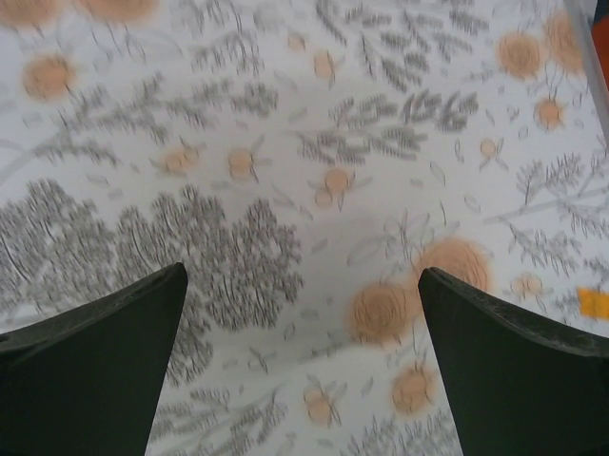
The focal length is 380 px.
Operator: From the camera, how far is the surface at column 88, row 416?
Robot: Roughly 8.4 cm from the viewpoint.
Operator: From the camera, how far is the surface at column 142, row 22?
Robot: Roughly 17.9 cm from the viewpoint.
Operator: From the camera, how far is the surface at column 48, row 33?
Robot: Roughly 17.0 cm from the viewpoint.
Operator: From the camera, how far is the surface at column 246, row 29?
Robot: Roughly 18.9 cm from the viewpoint.
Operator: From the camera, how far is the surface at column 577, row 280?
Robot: Roughly 20.4 cm from the viewpoint.
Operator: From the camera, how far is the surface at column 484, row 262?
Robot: Roughly 19.4 cm from the viewpoint.
